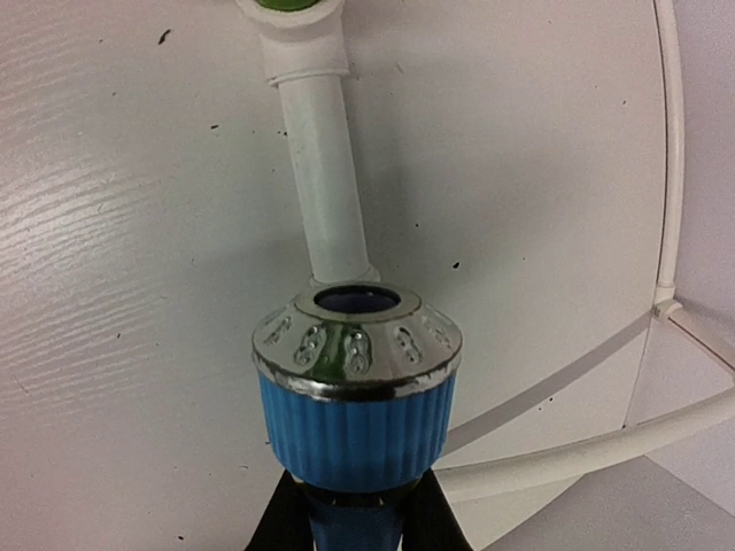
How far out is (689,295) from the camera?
36.5 cm

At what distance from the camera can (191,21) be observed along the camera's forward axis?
13.3cm

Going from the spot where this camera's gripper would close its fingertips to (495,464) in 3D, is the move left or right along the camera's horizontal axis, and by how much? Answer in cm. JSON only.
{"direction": "right", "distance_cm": 8.9}

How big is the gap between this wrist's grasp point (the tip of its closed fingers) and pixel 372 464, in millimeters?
35

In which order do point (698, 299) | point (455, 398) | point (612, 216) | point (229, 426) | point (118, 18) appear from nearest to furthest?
point (118, 18), point (229, 426), point (455, 398), point (612, 216), point (698, 299)

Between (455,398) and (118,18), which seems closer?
(118,18)

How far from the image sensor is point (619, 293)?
0.331 metres

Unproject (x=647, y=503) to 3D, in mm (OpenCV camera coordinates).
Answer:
(406, 319, 389)

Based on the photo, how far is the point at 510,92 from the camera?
21.0 centimetres

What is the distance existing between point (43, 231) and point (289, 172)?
0.377 feet

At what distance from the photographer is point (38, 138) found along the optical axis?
12.0cm

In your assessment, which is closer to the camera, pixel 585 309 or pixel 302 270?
pixel 302 270

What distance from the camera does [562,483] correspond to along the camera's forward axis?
41.5 centimetres

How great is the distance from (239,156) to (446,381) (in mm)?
135

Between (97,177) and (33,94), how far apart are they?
49 millimetres

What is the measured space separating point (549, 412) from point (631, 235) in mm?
186

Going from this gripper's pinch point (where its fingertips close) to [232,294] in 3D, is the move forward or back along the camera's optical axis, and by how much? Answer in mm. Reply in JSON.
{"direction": "forward", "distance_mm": 83}

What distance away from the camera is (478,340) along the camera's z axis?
10.04 inches

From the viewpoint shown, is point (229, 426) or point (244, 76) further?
point (229, 426)

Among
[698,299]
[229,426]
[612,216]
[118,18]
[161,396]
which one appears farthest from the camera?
[698,299]

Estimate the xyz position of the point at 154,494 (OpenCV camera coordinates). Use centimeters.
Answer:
(-12.0, 12.8, 18.7)

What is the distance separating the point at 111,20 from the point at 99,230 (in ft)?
0.297

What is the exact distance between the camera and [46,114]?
118 millimetres

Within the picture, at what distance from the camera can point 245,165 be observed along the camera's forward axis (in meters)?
0.163

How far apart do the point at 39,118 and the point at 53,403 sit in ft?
0.440

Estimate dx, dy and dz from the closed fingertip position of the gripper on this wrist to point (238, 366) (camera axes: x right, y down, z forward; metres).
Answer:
(-0.062, -0.006, 0.094)

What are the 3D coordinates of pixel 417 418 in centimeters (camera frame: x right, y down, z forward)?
(1.0, 2.4, 6.4)
